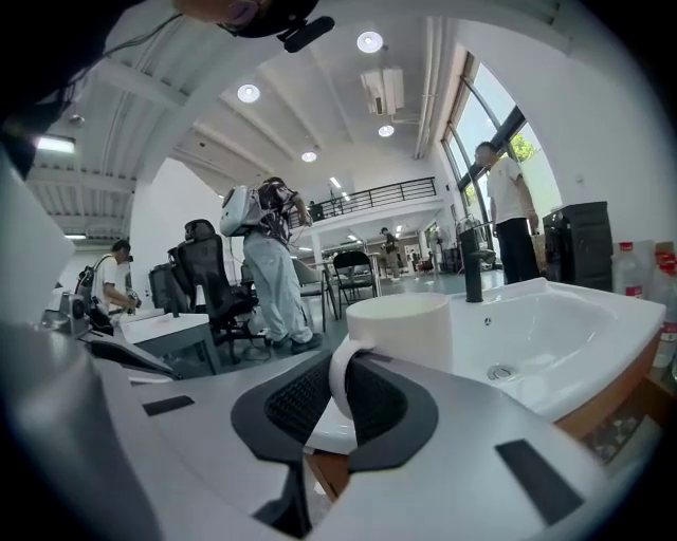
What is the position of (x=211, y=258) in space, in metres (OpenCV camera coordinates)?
(-0.959, -0.102, 0.999)

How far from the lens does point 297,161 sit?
5684 millimetres

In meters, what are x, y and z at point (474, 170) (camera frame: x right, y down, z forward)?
(3.265, -2.474, 2.818)

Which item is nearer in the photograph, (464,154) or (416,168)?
(464,154)

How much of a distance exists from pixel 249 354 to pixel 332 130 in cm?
645.8

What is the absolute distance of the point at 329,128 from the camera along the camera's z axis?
14.129 ft

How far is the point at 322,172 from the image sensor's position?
5.722m

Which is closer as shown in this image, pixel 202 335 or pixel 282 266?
pixel 202 335

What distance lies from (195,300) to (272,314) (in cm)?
64.0

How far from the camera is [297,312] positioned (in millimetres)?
1221

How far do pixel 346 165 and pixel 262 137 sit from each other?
10.413 feet

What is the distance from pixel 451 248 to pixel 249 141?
7.457 metres

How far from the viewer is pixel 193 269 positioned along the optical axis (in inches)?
38.12

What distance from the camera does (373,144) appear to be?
5.014 metres

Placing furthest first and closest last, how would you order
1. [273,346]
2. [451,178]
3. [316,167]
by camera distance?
[316,167], [451,178], [273,346]

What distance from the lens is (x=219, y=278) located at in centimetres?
103.8

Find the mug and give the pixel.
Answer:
(408, 333)

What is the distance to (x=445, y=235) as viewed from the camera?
448.9 centimetres
